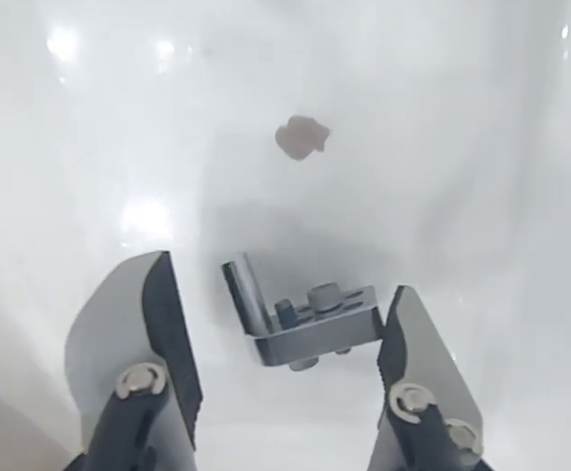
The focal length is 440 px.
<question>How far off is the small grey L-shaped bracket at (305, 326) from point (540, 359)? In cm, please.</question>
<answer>8.6 centimeters.</answer>
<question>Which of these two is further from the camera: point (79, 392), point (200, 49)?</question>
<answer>Point (200, 49).</answer>
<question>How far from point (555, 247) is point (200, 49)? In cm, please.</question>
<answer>11.1 centimeters.</answer>
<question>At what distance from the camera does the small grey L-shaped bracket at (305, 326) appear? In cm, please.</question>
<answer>11.9 centimeters.</answer>
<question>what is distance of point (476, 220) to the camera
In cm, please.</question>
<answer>12.6 centimeters.</answer>
